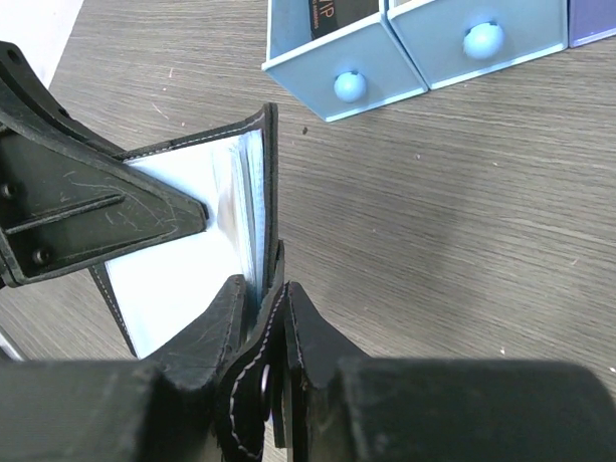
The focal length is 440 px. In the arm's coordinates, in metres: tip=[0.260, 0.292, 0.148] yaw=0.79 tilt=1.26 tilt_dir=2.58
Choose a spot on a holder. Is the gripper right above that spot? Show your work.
Holder: at (178, 275)
Where the gripper would land: (397, 329)
Gap right in the picture: about -0.057 m
Gap up in the picture: about 0.015 m
Picture right, in the arm's axes = (cos(yaw), sin(yaw)) = (cos(0.79), sin(0.79)) = (0.704, 0.710)
Picture up, in the arm's axes = (-sin(yaw), cos(yaw)) = (-0.710, 0.704)
Move = gap right * picture right + gap up * picture up = -0.057 * (0.704, 0.710) + 0.015 * (-0.710, 0.704) = (-0.051, -0.030) m
Target = tip + move = (0.260, 0.292) + (-0.051, -0.030) = (0.209, 0.262) m
Distance to move = sqrt((-0.051)^2 + (-0.030)^2) = 0.059 m
Lined up (within 0.02 m)? 0.059 >= 0.02, so no
